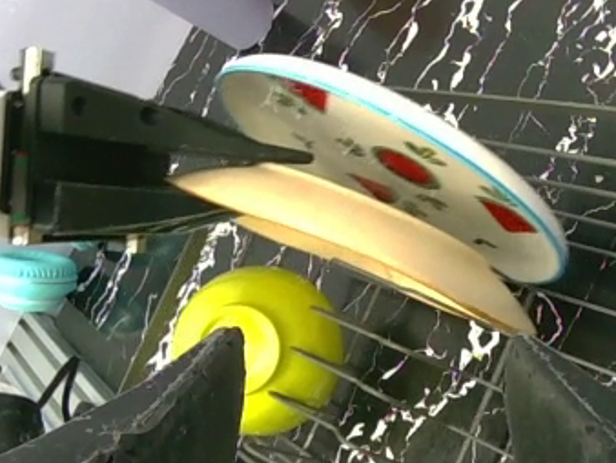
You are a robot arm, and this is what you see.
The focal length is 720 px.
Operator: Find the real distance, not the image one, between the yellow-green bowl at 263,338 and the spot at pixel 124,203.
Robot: 149 millimetres
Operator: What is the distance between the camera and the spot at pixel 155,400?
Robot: 107 millimetres
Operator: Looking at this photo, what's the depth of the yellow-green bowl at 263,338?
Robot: 430 millimetres
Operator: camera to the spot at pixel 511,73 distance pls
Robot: 492 millimetres
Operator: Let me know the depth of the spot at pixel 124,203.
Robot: 312 millimetres
